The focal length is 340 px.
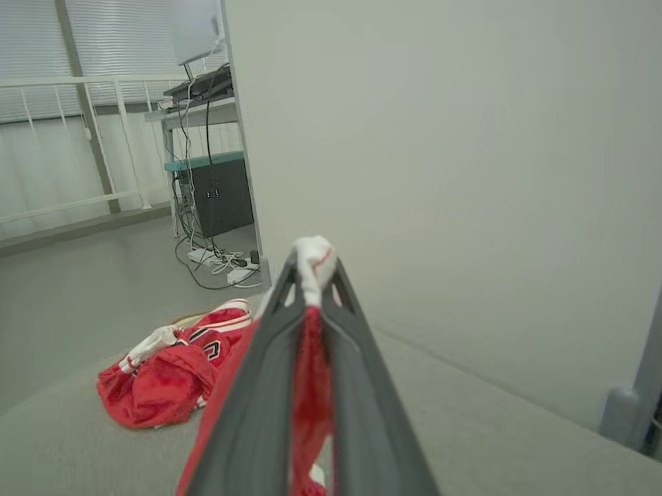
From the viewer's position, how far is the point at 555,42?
0.47 metres

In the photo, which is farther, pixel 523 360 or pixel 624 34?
pixel 523 360

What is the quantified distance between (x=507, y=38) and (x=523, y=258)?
13.68 inches

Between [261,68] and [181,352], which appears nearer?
[181,352]

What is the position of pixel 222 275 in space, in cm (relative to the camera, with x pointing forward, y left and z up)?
(193.1, 62.8, -16.0)

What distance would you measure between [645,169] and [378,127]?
0.44 m

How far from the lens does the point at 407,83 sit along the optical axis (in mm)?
645

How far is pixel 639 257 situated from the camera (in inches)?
18.35

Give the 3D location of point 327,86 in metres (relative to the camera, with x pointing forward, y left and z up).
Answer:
(0.781, 0.009, 0.378)

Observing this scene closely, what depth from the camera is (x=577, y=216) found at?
1.663 ft

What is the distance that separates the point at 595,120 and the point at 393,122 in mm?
334

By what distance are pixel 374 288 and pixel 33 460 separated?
653 mm

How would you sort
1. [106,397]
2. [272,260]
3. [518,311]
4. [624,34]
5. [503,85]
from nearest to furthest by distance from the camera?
[106,397] → [624,34] → [503,85] → [518,311] → [272,260]

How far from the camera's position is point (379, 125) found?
0.71 metres

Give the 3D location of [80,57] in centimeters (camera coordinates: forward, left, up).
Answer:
(197.4, 156.2, 119.2)

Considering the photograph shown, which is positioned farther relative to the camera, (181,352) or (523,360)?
(523,360)

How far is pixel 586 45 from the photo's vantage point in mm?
452

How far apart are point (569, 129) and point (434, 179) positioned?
22.3cm

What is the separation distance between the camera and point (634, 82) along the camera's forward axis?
1.404ft

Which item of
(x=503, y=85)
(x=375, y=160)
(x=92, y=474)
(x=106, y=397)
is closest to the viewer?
(x=92, y=474)

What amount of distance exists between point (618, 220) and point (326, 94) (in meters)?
0.61

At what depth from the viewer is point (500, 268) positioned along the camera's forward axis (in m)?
0.60

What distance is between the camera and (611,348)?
0.51 metres
